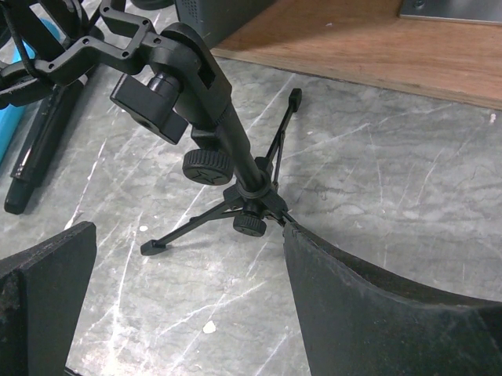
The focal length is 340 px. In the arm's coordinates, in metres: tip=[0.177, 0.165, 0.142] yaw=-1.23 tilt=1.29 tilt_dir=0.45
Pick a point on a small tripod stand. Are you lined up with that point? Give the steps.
Small tripod stand: pixel (249, 207)
Going straight down, the gripper lands at: (255, 273)
Offset right in the image ≈ 0.012 m
Offset up in the image ≈ 0.033 m
Image right, in the arm's axes = (cos(yaw), sin(yaw)) = (cos(-1.23), sin(-1.23)) = (0.334, -0.942)
Image up, in the arm's axes = (-sin(yaw), cos(yaw)) = (0.942, 0.334)
Move = offset right · image right + offset up · image up = 0.012 · (0.334, -0.942) + 0.033 · (0.942, 0.334) = (0.035, 0.000) m
Target = tip + move = (0.177, 0.165) + (0.035, 0.000) = (0.212, 0.165) m
Length of the move = √(0.035² + 0.000²) = 0.035 m
Lined up (within 0.02 m)? 0.035 ≥ 0.02, so no
